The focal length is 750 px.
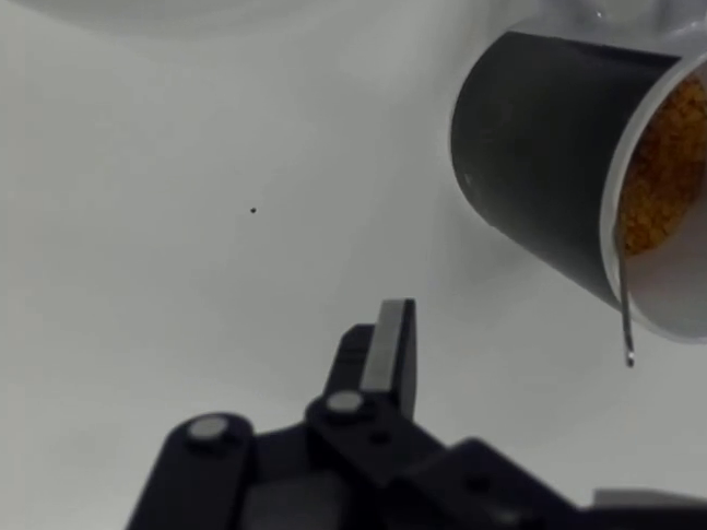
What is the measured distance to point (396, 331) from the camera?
14.4cm

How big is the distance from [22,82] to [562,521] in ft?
0.66

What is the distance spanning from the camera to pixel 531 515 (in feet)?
0.28

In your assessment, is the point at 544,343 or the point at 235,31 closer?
the point at 235,31

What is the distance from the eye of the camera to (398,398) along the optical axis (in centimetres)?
12.4

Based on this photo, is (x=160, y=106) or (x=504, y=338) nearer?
(x=160, y=106)

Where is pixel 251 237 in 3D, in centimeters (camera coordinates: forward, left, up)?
(26.1, 3.3, 1.0)

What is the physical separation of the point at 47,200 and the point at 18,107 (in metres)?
0.03

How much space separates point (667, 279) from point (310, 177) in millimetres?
123

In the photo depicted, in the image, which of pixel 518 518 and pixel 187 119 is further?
pixel 187 119

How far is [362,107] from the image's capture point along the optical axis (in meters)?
0.26

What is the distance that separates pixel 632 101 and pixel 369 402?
0.10 meters

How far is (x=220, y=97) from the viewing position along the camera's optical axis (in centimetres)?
24.2

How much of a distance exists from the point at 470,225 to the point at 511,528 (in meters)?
0.21

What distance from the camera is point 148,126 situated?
9.42 inches

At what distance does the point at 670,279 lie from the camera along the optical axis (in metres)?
0.23

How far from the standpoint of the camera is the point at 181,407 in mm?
275

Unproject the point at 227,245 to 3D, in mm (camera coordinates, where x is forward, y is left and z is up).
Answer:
(260, 41, 7)

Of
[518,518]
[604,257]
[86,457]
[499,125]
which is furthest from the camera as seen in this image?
[86,457]

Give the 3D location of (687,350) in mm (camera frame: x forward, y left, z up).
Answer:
(347, -163, -42)

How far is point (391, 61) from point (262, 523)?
0.18m

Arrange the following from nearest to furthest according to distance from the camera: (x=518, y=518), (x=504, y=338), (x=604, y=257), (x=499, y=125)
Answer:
(x=518, y=518) → (x=604, y=257) → (x=499, y=125) → (x=504, y=338)

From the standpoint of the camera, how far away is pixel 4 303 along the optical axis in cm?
24.5
